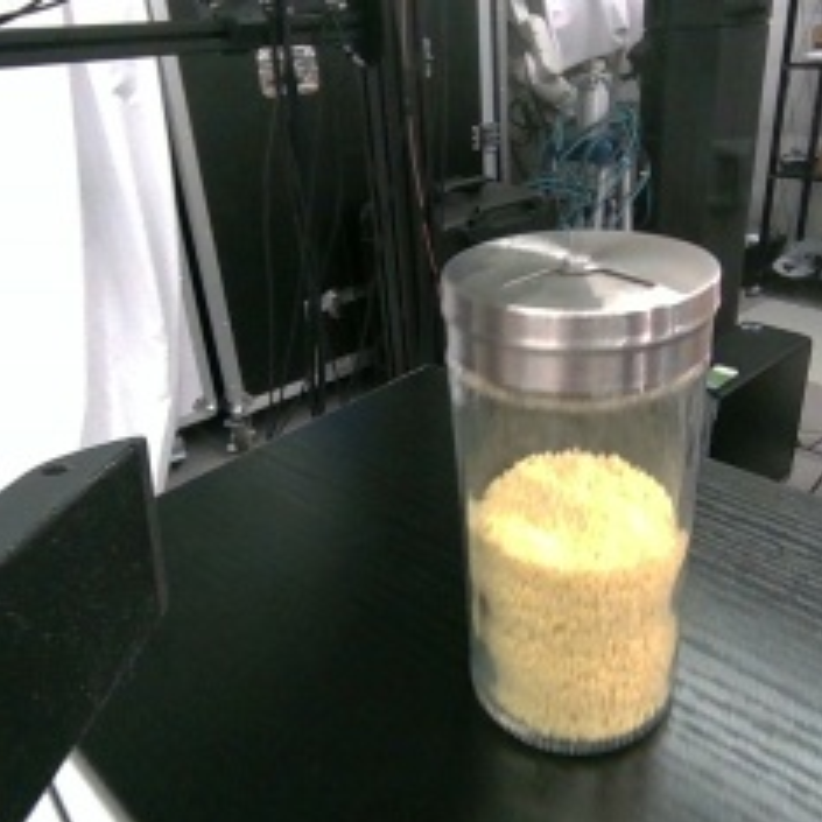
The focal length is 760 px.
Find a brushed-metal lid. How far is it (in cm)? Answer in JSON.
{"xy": [578, 309], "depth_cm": 11.7}
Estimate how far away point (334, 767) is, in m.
0.162
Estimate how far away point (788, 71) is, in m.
2.621
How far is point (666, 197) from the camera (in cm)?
222.8
